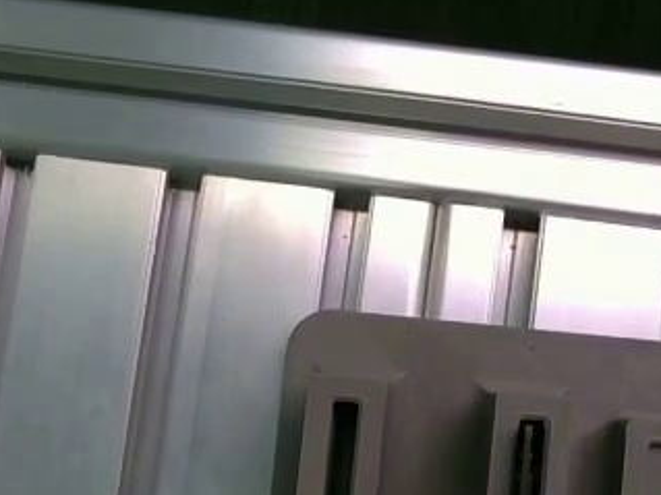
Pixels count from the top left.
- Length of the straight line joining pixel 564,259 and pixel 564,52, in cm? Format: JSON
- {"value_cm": 91.2}
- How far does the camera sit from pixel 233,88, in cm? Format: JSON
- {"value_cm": 19.9}
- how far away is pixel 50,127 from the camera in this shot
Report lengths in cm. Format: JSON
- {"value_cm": 20.1}
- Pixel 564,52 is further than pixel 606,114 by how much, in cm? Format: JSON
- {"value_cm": 84.1}
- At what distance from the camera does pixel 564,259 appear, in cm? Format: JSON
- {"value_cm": 18.5}
